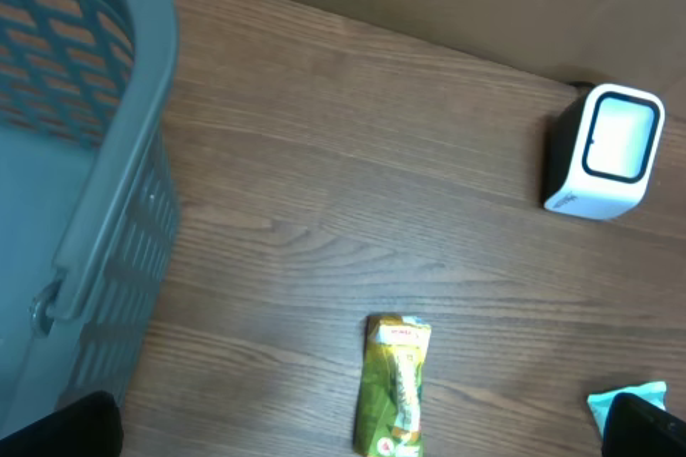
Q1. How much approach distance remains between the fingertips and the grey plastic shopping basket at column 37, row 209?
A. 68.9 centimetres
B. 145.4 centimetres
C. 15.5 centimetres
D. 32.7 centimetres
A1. D

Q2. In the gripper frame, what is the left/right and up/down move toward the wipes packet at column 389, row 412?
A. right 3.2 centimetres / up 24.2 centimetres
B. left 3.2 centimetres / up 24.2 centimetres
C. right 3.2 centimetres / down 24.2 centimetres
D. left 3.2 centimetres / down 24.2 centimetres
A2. C

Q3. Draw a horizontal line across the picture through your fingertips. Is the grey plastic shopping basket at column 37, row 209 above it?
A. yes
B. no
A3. A

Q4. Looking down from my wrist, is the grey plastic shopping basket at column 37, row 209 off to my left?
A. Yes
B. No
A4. A

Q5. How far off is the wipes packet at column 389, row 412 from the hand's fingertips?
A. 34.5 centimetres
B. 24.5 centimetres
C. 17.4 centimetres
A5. A

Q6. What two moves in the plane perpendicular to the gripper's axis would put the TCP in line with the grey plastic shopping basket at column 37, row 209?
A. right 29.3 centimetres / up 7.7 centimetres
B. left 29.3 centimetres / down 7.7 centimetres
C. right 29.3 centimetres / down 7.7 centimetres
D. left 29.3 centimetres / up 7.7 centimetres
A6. B

